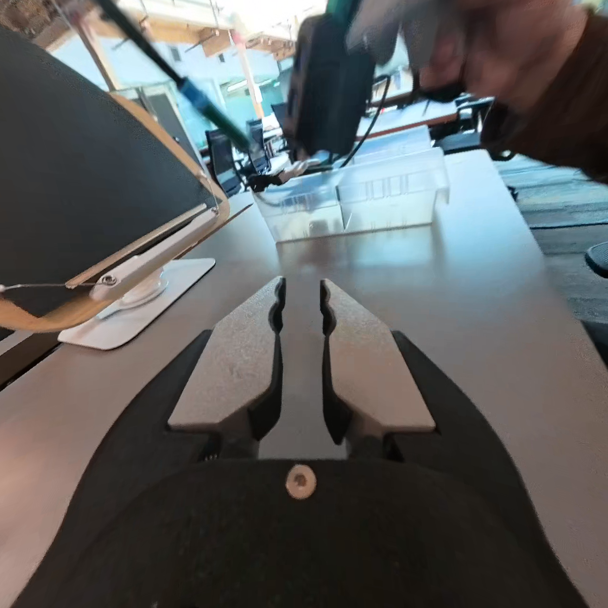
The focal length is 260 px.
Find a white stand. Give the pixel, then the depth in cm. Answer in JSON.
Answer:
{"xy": [138, 302], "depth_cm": 40.1}

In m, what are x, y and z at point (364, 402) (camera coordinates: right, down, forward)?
(0.017, 0.027, 0.069)

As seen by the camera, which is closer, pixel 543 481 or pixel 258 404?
pixel 258 404

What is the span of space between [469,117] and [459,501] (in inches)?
110.80

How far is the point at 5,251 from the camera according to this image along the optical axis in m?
0.223

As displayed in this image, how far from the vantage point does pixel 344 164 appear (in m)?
0.464

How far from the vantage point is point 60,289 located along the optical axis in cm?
23.8

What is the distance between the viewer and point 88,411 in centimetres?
25.3

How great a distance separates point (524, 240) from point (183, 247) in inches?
16.71

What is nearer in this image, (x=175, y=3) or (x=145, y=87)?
(x=145, y=87)

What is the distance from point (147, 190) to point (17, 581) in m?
0.371

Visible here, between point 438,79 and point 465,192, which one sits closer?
point 438,79

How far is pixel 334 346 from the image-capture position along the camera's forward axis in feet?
0.286

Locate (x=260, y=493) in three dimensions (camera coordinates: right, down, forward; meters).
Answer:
(-0.008, 0.036, 0.048)

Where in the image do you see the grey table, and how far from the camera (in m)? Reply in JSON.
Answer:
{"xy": [411, 296], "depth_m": 0.270}

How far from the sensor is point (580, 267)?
4.122 feet

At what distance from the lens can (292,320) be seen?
0.286 m

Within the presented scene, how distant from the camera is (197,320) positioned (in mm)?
335

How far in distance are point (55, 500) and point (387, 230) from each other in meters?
0.464
